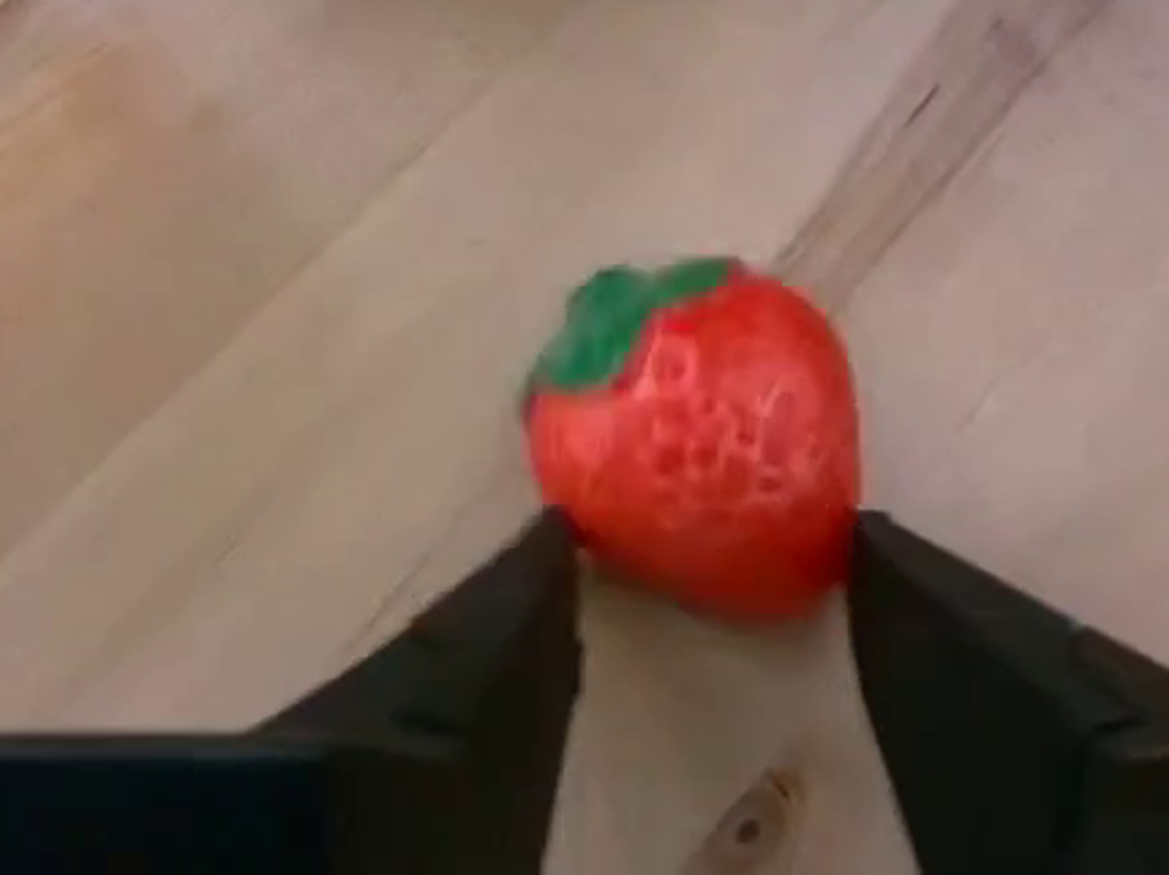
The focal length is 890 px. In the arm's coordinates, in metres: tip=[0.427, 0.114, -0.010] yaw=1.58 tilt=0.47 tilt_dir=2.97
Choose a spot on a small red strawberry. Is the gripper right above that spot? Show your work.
Small red strawberry: pixel (698, 442)
Where the gripper would land: (718, 546)
Gap right in the picture ≈ -0.004 m
Gap up in the picture ≈ 0.012 m
Picture right, in the arm's axes = (cos(yaw), sin(yaw)) = (cos(1.58), sin(1.58)) = (-0.009, 1.000)
Picture up, in the arm's axes = (-sin(yaw), cos(yaw)) = (-1.000, -0.009)
Move = gap right · picture right + gap up · picture up = -0.004 · (-0.009, 1.000) + 0.012 · (-1.000, -0.009) = (-0.012, -0.004) m
Target = tip + move = (0.427, 0.114) + (-0.012, -0.004) = (0.415, 0.110) m
Length of the move = √((-0.012)² + (-0.004)²) = 0.013 m
Lined up (within 0.02 m)? 0.013 < 0.02, so yes
